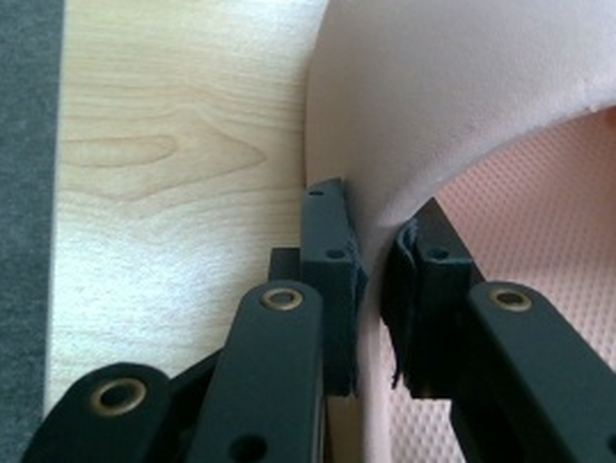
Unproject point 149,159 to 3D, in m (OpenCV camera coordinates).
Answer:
(-0.043, -0.020, 0.135)

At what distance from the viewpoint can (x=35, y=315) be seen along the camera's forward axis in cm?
69.5

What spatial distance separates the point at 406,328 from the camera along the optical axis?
84 millimetres

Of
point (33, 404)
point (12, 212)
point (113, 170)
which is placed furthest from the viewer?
point (12, 212)

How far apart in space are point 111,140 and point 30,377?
2.167 ft

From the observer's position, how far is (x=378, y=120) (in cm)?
9.4

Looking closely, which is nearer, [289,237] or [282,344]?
[282,344]

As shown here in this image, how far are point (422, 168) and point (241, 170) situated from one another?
7.1cm

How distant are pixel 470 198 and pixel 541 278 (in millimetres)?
33

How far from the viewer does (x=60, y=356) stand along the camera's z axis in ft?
0.37

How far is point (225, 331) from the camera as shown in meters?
0.13

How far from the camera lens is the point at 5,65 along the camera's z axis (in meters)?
0.79

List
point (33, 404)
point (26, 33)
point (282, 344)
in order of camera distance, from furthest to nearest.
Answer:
1. point (26, 33)
2. point (33, 404)
3. point (282, 344)

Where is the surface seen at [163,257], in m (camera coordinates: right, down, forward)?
(-0.037, 0.007, 0.128)

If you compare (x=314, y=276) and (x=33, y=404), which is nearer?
(x=314, y=276)

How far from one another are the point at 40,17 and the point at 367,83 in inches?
36.92

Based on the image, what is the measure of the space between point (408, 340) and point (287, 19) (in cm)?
12.5

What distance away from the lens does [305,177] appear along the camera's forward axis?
0.492 feet

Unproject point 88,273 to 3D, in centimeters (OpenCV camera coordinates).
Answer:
(-5.3, 1.0, 12.0)

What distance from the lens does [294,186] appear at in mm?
148

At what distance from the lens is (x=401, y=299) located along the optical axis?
0.09m

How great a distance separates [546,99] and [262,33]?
110 mm

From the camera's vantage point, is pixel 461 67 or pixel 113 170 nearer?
pixel 461 67
